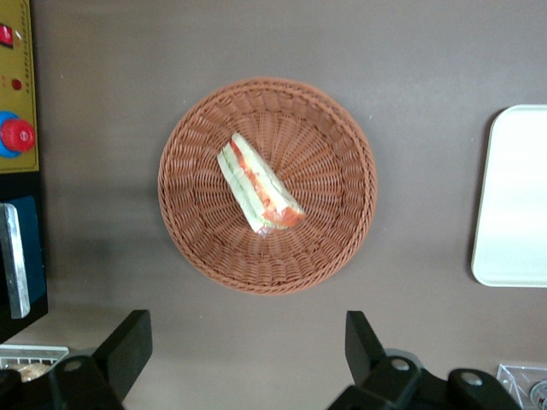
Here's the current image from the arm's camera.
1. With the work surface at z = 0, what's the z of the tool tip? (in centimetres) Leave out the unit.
34.6
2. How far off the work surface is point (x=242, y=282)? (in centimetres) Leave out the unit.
5.3
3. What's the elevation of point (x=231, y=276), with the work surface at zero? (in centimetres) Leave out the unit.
4.9
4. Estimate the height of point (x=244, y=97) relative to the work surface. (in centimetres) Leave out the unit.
4.9
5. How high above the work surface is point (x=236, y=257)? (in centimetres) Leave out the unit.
2.6
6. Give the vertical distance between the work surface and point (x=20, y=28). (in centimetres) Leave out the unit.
3.9
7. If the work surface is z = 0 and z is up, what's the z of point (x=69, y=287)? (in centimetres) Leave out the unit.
0.0
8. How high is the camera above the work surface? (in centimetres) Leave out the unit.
49.5
